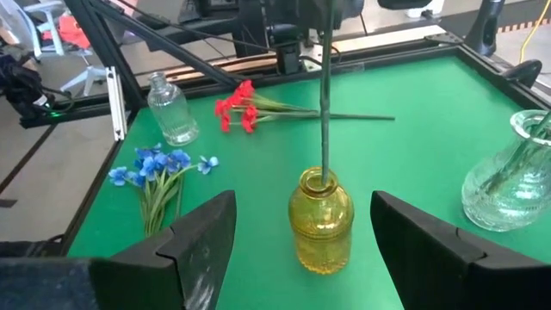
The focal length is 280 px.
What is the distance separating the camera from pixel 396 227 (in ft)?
0.28

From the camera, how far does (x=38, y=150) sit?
2094mm

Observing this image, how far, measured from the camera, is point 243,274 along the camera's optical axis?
12.91 inches

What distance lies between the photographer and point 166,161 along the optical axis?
0.43 meters

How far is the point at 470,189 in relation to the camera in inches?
12.65

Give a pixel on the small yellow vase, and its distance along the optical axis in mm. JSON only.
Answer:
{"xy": [323, 218], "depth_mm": 254}

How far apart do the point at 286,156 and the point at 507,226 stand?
0.29 m

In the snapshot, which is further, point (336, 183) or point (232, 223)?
point (336, 183)

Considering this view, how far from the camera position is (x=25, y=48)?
3.30 m

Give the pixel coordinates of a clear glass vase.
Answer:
(512, 176)

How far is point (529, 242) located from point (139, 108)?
0.71m

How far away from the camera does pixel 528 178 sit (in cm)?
26.7

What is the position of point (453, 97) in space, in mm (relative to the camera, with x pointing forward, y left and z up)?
(509, -319, 109)

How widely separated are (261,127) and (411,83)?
1.028 feet

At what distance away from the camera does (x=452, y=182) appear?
0.38 m

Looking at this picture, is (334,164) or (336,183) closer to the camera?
(336,183)

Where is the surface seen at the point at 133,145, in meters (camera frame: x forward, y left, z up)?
(0.538, 0.285, 0.023)

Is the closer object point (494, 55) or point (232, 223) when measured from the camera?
point (232, 223)

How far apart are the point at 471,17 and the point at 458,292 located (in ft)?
11.09
